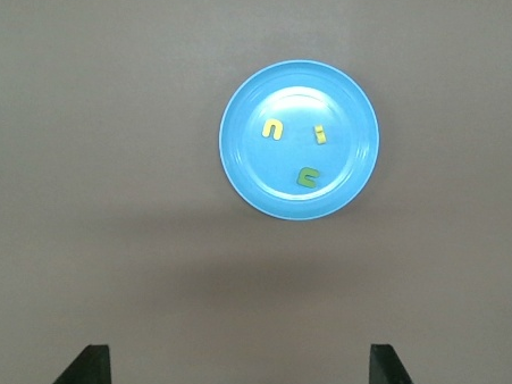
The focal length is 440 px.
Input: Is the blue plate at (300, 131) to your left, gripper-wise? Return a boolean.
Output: false
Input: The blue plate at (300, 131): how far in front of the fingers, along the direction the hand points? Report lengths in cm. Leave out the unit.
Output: 40.7
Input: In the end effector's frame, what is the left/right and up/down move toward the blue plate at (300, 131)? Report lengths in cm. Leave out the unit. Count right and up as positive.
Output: [4.9, 9.9]
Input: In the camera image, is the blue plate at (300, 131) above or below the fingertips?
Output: above
